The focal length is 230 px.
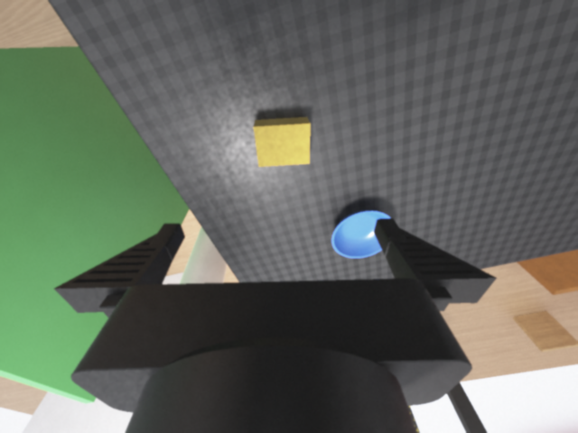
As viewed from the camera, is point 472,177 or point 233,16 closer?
point 233,16

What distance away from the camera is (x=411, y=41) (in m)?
0.220

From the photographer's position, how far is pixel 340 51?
221mm

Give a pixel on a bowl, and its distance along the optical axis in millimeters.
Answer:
(358, 234), 366 millimeters

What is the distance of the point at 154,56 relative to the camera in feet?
0.705

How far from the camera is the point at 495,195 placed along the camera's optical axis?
33.9cm

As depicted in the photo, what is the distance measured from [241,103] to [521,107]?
0.320m

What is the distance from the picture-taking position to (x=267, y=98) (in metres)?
0.242

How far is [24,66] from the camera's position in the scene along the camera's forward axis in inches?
19.35

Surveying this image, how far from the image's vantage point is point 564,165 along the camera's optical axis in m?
0.314

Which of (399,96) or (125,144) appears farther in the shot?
(125,144)

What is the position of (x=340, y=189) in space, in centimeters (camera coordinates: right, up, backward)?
(7.2, 3.7, -31.7)

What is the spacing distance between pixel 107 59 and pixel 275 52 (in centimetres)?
15.8

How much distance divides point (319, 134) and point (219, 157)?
123 mm

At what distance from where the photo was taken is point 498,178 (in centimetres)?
32.1

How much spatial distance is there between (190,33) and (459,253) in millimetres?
508

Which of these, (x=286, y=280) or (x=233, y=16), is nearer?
(x=233, y=16)

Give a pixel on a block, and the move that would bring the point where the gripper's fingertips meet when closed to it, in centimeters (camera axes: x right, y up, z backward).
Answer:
(282, 142), offset (-0.2, 8.7, -11.8)

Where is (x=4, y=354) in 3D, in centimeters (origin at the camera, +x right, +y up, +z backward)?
(-44.8, -21.9, -36.0)
